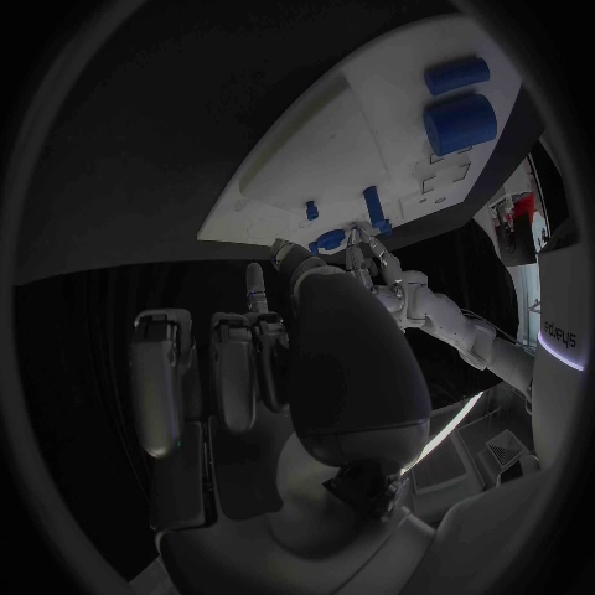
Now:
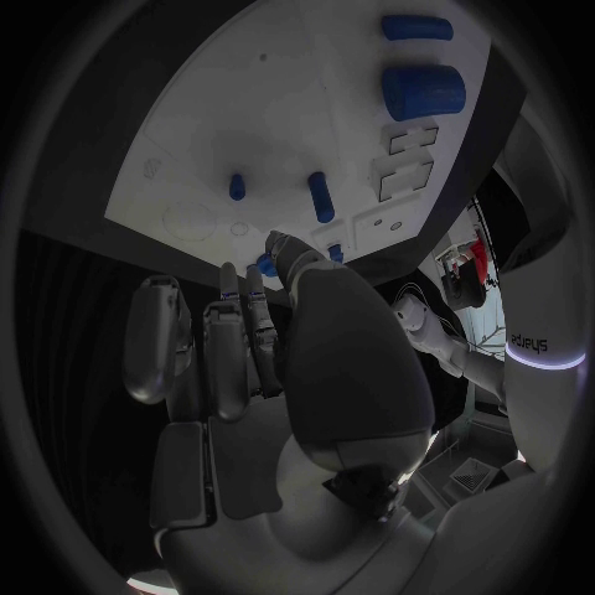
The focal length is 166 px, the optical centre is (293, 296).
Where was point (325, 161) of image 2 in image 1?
[376, 178]
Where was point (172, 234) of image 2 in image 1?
[252, 237]
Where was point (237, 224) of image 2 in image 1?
[305, 221]
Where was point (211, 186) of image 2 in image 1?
[290, 210]
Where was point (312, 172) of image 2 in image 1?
[367, 187]
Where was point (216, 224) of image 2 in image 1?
[288, 224]
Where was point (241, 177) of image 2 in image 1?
[313, 202]
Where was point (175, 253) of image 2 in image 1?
[251, 246]
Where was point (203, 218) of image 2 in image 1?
[279, 223]
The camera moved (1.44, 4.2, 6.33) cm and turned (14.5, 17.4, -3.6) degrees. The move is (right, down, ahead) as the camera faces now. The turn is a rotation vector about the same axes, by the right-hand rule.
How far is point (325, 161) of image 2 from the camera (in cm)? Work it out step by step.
Match in image 1: (376, 178)
Lens distortion: too large to triangulate
Depth ≈ 12.7 cm
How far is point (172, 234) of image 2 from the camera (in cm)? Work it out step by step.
Match in image 1: (252, 237)
Lens distortion: too large to triangulate
Depth ≈ 16.7 cm
